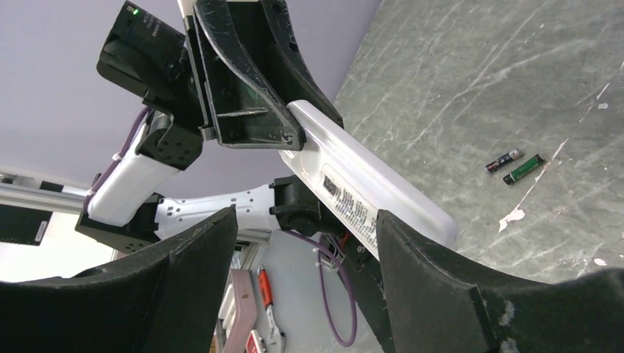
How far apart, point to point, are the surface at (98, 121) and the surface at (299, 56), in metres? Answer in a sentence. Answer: It comes to 0.642 m.
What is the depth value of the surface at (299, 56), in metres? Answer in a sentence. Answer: I'd say 0.229 m.
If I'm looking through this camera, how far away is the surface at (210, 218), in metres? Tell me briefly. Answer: Somewhere near 0.125 m.
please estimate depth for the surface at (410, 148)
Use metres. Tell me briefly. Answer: 0.499 m from the camera.
